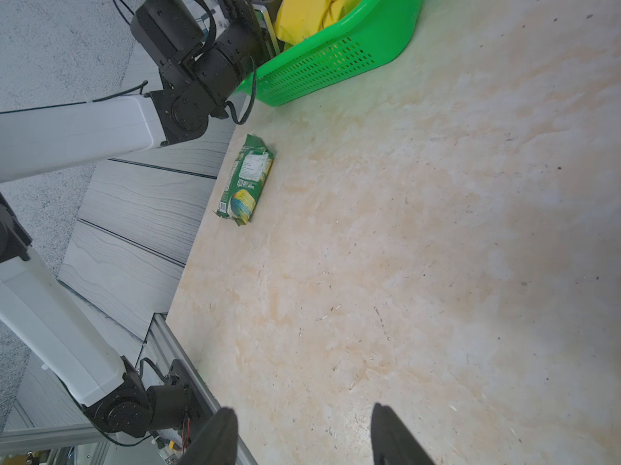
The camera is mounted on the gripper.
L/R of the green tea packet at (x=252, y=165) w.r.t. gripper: left
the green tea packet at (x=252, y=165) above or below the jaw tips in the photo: above
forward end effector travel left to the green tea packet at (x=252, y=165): 0.43 m
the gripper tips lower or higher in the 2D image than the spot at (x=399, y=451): higher
